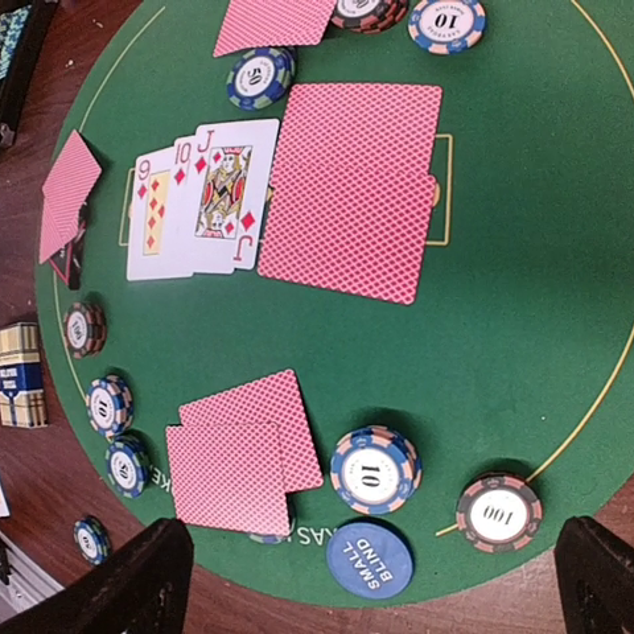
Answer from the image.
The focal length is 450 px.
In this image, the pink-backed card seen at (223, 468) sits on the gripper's left.
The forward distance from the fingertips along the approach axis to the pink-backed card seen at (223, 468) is 4.8 in.
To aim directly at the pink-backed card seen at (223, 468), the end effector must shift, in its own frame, down.
